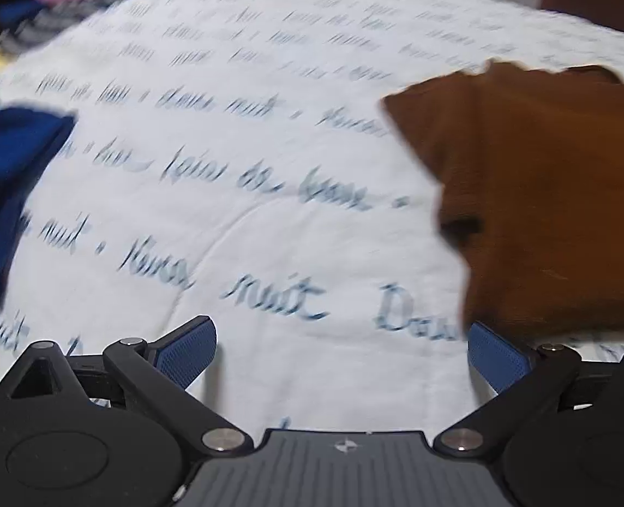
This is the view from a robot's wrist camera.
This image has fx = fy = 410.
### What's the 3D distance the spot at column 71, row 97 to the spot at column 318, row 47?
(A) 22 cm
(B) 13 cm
A

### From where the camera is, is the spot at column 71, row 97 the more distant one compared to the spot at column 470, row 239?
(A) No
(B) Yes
B

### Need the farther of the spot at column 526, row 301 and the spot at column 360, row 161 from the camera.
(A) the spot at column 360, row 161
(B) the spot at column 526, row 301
A

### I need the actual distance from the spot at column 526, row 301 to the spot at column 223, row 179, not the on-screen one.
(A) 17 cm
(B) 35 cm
A

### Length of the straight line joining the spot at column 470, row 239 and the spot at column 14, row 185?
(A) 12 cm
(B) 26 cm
B

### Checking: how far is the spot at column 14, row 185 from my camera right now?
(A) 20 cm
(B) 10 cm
A

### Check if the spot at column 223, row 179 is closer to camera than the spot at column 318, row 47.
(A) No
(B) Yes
B

